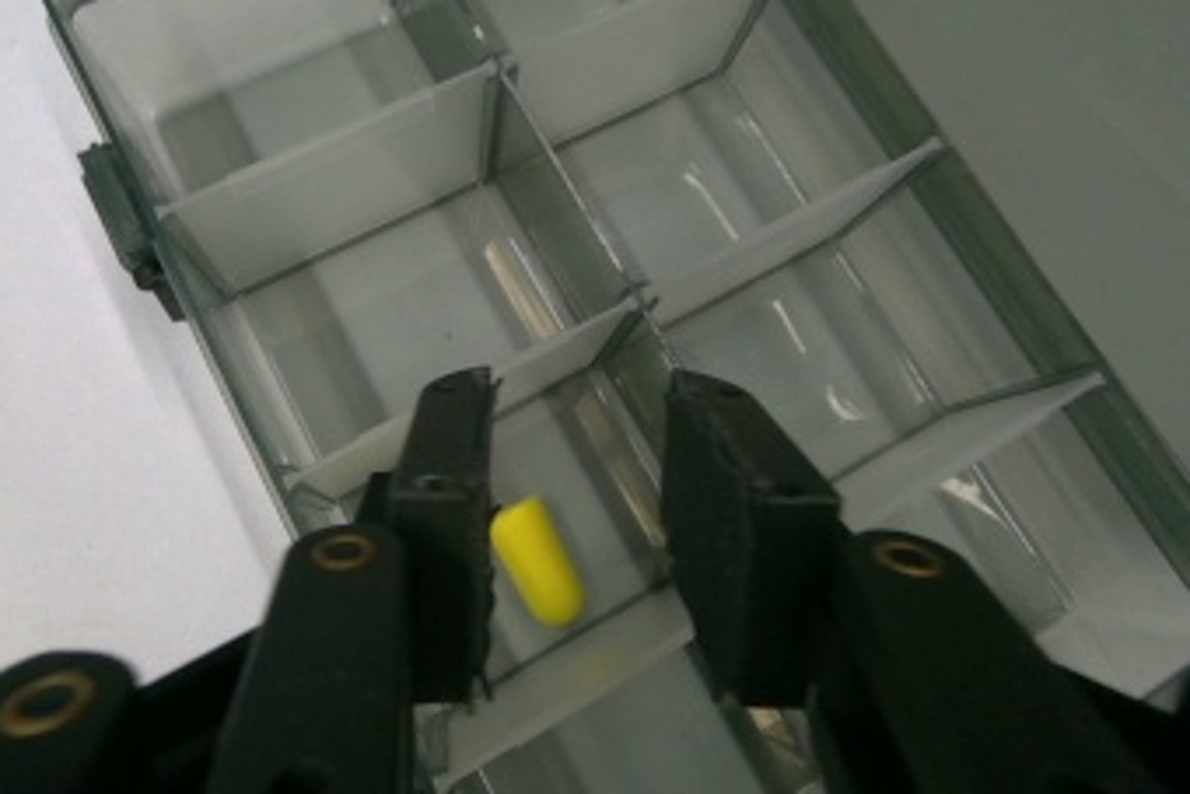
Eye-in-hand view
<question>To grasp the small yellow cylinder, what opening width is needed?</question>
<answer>Maybe 1.1 centimeters.</answer>
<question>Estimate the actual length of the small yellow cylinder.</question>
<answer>Roughly 2.5 centimeters at its longest.</answer>
